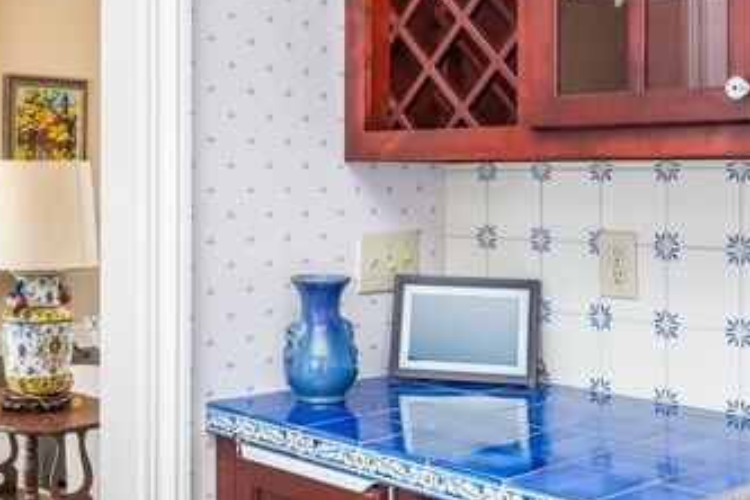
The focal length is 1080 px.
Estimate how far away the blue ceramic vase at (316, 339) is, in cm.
184.7
